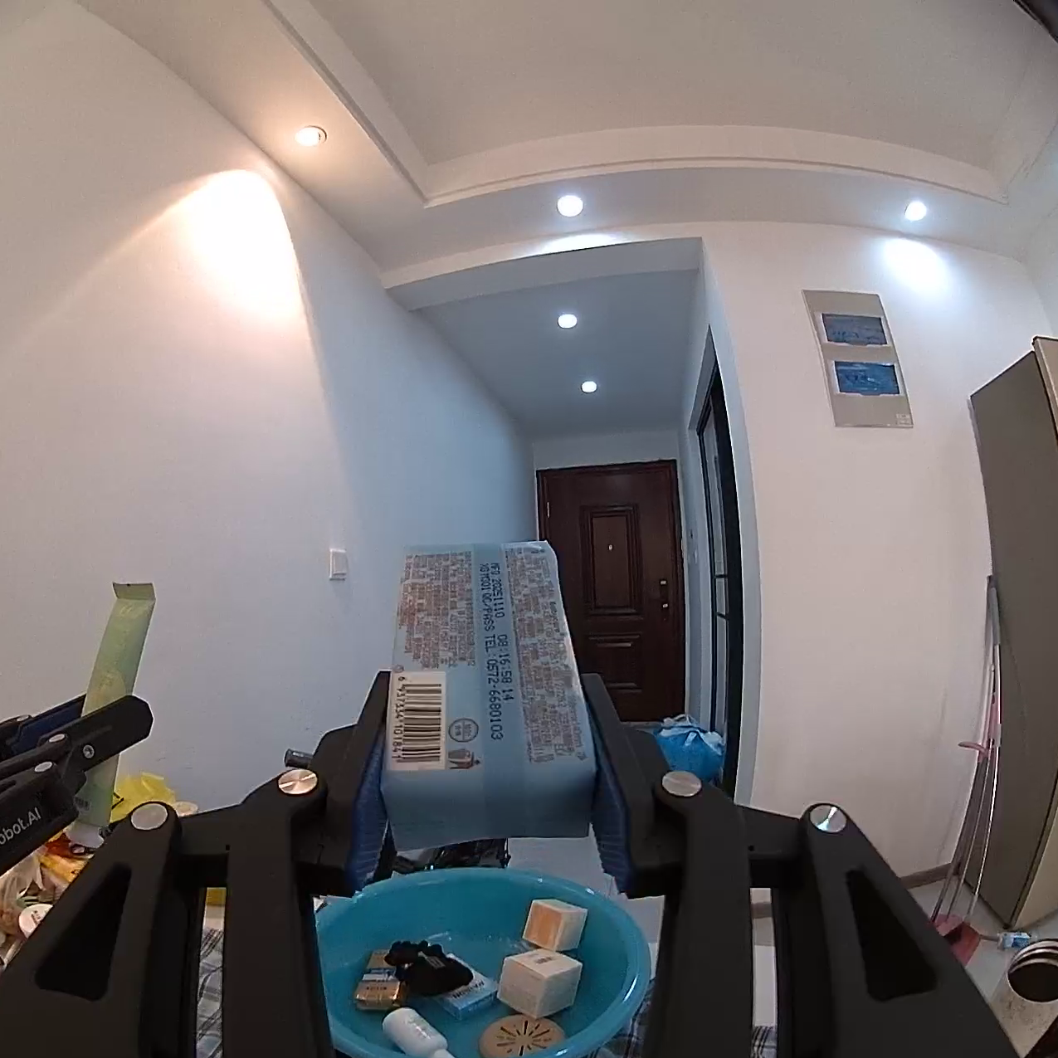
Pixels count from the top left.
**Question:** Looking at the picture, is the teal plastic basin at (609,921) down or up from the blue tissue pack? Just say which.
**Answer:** down

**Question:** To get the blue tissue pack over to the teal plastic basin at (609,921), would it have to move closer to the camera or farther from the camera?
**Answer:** farther

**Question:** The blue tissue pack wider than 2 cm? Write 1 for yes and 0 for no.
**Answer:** 1

